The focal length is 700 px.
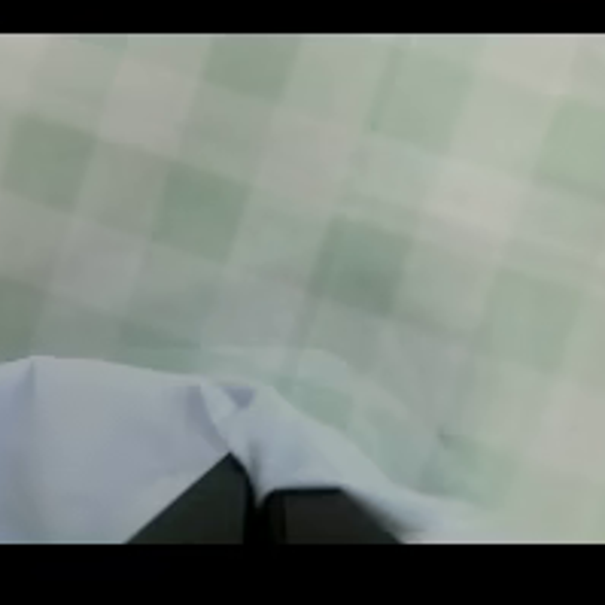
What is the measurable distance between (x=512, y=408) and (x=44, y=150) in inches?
9.63

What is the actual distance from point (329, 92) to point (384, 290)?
0.092 meters

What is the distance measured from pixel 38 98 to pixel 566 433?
284mm

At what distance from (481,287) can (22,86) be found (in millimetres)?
231

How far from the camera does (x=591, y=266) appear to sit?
0.311 m

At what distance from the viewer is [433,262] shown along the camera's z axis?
0.315 meters

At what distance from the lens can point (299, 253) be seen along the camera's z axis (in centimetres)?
31.8

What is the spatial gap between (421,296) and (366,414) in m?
0.059

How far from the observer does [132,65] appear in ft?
1.051

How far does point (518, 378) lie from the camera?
0.314 metres

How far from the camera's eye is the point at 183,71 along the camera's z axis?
31.9cm

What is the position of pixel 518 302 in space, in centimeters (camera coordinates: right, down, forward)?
(9.4, 0.0, 31.3)

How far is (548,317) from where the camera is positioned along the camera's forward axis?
312 mm

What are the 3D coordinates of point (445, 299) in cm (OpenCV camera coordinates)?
(6.3, -0.1, 31.5)

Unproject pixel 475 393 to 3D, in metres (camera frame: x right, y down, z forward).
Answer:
(0.077, 0.041, 0.315)

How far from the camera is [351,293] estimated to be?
0.317 meters

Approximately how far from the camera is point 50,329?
324 mm

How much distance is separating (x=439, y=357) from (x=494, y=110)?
11.0cm
